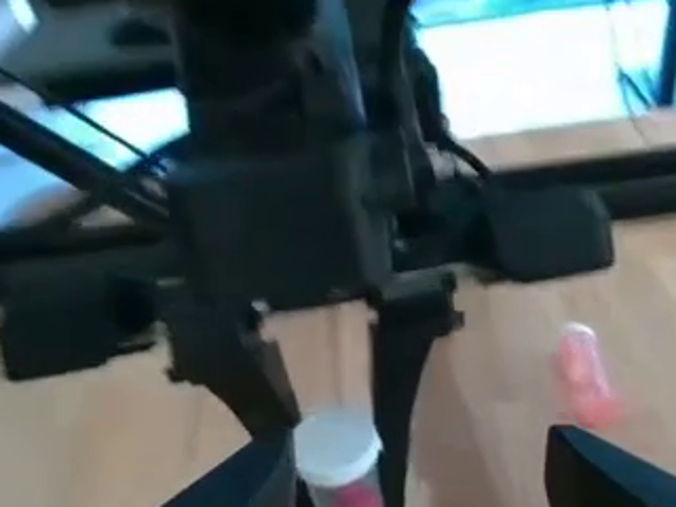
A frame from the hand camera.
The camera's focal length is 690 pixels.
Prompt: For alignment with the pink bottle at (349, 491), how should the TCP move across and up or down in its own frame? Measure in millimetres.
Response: Left: 16 millimetres, down: 54 millimetres.

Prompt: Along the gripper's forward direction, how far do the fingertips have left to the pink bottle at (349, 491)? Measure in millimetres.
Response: 71 millimetres.

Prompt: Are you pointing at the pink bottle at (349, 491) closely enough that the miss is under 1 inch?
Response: Nope.

